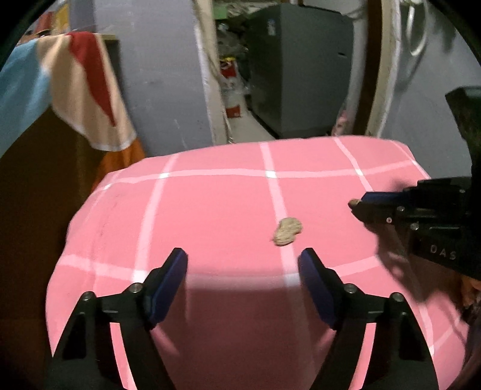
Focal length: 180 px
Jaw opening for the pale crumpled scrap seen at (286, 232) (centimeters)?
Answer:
Something like 1.6 cm.
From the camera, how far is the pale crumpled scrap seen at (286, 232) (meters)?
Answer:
I'd estimate 0.130 m.
